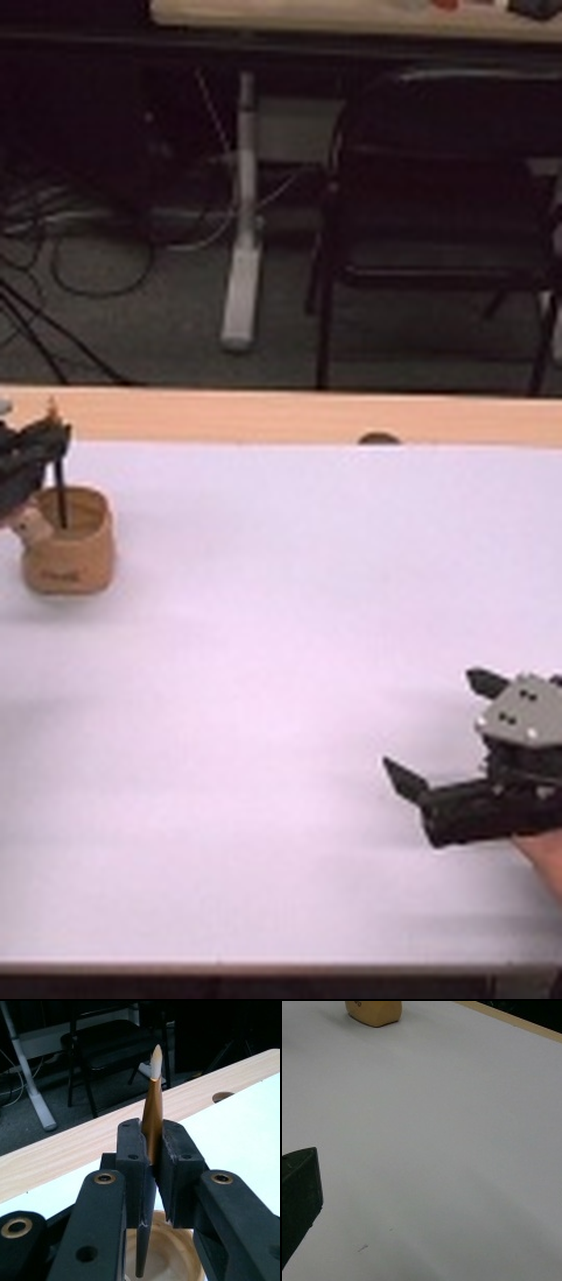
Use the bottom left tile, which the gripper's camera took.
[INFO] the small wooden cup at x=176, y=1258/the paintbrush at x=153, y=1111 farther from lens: small wooden cup
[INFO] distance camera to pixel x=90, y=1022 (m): 1.46
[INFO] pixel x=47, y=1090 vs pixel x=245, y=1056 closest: pixel x=245, y=1056
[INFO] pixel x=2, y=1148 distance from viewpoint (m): 1.29
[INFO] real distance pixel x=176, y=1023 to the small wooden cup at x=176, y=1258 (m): 1.47
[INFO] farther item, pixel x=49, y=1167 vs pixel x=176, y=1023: pixel x=176, y=1023
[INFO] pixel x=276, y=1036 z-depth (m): 1.16
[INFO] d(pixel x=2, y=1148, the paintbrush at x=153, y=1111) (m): 1.39
